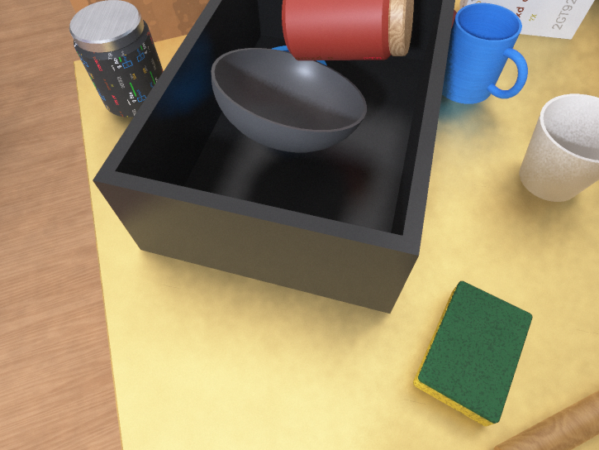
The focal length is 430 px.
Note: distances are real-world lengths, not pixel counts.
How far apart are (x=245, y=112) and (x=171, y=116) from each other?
0.096 metres

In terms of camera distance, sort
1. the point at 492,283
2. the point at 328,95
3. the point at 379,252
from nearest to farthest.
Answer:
the point at 379,252
the point at 492,283
the point at 328,95

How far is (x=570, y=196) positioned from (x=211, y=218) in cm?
37.6

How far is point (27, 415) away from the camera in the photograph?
1039mm

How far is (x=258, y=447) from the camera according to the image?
0.352 metres

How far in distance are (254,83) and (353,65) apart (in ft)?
0.587

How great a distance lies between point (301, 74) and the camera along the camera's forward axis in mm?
483

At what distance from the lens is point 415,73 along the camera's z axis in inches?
22.67

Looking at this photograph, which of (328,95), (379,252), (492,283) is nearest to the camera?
(379,252)

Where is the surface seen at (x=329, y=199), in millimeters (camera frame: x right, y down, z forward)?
(32, -28, 472)

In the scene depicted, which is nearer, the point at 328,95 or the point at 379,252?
the point at 379,252

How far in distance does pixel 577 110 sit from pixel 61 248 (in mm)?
1309

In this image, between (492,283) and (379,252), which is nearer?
(379,252)

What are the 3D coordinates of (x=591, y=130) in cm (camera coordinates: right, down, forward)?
(30.6, -9.9, 45.6)

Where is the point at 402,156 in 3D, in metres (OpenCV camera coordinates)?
(0.120, -0.080, 0.502)

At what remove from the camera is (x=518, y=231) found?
453mm

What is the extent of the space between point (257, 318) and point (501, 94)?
389 mm

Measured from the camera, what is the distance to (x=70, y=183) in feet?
4.590

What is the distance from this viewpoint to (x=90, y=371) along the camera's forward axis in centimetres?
109.0

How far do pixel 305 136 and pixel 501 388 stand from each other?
0.852ft

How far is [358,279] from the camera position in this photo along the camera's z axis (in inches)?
14.32

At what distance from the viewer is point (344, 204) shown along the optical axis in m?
0.469
